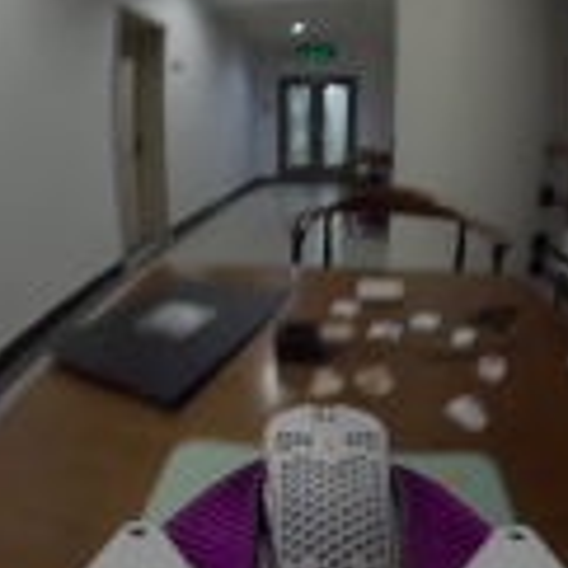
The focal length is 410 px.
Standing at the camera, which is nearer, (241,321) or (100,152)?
(241,321)

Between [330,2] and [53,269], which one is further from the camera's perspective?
[330,2]

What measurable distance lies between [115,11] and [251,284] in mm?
2786

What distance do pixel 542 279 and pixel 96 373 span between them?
1.646m

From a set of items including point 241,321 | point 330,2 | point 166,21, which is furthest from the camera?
point 330,2

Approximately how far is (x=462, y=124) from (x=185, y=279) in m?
1.260

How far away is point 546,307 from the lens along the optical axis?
57.1 cm

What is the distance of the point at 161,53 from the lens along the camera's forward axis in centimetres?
315.3

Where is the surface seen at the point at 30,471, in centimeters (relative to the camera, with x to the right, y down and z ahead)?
(-22.8, 15.5, 27.8)

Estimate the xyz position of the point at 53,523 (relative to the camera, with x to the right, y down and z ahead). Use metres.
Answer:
(-0.180, 0.171, 0.230)

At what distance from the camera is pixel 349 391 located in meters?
0.394

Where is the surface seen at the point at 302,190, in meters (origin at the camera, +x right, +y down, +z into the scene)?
(0.302, -1.630, 6.995)

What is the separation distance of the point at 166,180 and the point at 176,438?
3.636 metres

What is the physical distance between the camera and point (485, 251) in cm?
148.7

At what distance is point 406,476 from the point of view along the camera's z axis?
0.120 metres

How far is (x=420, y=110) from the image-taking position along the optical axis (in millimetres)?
1559

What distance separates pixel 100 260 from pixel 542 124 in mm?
2798

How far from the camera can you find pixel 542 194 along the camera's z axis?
53.31 inches

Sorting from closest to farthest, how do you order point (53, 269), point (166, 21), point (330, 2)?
point (53, 269)
point (166, 21)
point (330, 2)

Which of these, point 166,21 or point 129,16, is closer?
point 129,16

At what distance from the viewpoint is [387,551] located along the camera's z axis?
105 mm

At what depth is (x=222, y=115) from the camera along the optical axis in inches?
200.38

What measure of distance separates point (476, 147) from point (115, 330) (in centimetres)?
142.6
